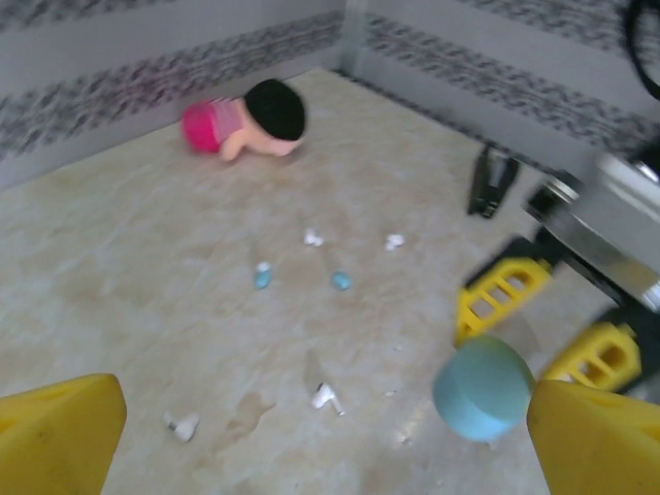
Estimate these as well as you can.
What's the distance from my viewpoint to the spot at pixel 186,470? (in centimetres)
31.5 centimetres.

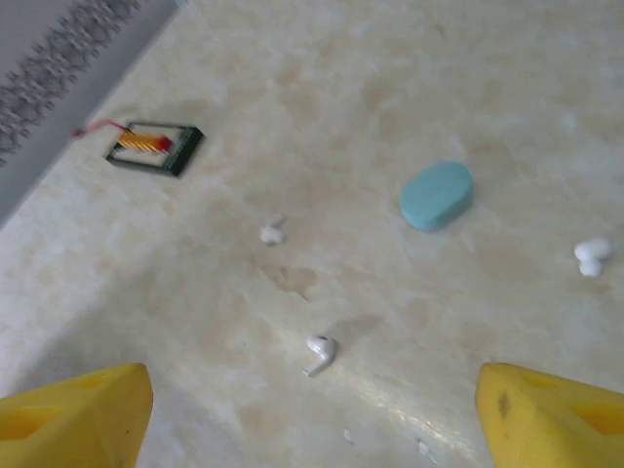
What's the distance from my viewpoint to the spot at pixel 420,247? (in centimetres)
30.7 centimetres.

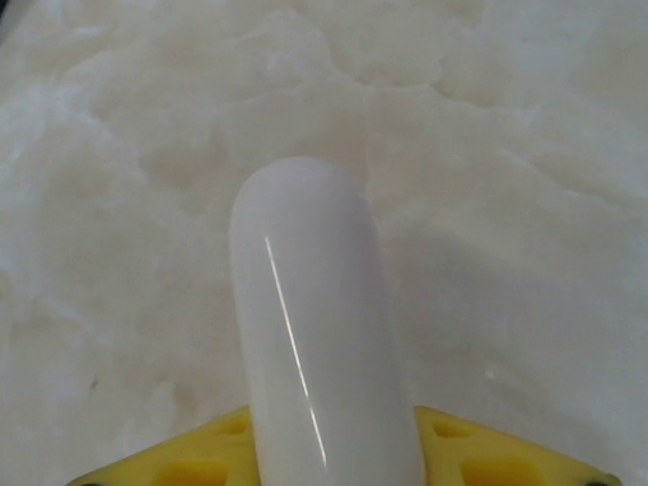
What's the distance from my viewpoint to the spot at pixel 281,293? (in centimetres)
6.4 centimetres.

